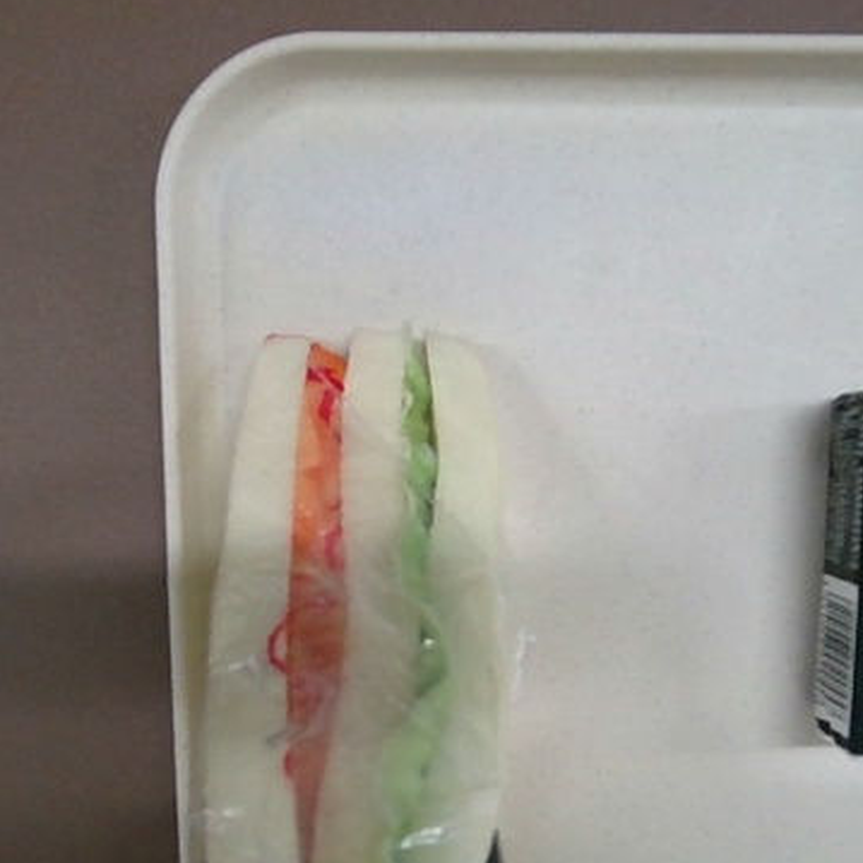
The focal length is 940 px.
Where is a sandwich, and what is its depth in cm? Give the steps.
Position in the image: (352, 729)
Edges: (200, 726), (500, 742)
Apparent span = √((500 − 200)² + (742 − 726)²) = 300 px
True span ≈ 4.5 cm
Distance from the camera = focal length × true span ÷ apparent span = 940 × 4.5 ÷ 300 = 14.1 cm
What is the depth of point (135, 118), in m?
0.202
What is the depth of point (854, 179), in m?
0.201
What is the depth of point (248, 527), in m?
0.152
